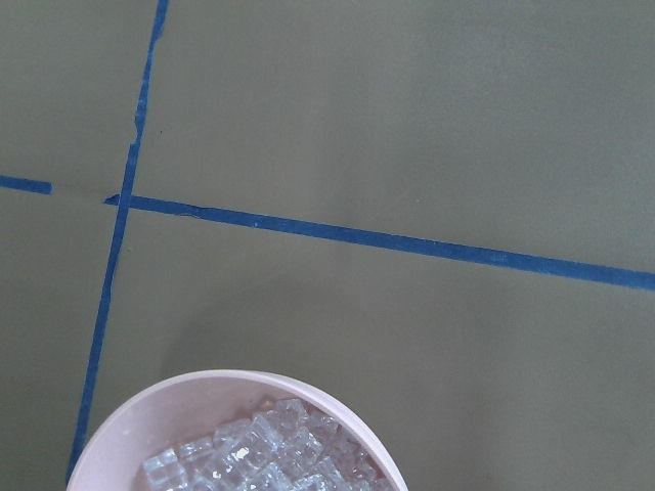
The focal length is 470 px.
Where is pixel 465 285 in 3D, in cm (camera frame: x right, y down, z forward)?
(8.8, 2.7, 30.7)

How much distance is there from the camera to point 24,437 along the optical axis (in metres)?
0.381

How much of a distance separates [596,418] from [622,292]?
0.256ft

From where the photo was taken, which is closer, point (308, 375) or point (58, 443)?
point (308, 375)

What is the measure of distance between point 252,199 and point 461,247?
0.497ft

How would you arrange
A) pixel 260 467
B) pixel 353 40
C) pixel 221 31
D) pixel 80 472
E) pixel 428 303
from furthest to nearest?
pixel 221 31
pixel 353 40
pixel 428 303
pixel 260 467
pixel 80 472

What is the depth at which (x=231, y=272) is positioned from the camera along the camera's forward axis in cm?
34.7

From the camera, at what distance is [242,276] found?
345mm

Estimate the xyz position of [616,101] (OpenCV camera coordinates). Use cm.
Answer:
(17.9, -8.9, 29.3)

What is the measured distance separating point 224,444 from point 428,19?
1.029 feet

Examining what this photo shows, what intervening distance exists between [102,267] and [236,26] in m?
0.215

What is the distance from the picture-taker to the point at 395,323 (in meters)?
0.316

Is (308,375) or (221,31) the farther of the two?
(221,31)

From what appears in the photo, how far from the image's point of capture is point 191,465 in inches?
11.81

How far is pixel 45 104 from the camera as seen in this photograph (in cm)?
40.1

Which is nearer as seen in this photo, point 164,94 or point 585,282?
point 585,282

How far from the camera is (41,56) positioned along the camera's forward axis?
1.332 ft

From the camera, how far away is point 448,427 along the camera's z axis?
30.3cm

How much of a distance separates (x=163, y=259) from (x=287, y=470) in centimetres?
17.8

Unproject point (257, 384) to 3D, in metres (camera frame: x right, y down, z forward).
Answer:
(-0.046, 0.091, 0.306)

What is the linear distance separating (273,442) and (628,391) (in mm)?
215

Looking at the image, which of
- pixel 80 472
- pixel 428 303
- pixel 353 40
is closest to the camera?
pixel 80 472

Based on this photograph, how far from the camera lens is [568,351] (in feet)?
0.950
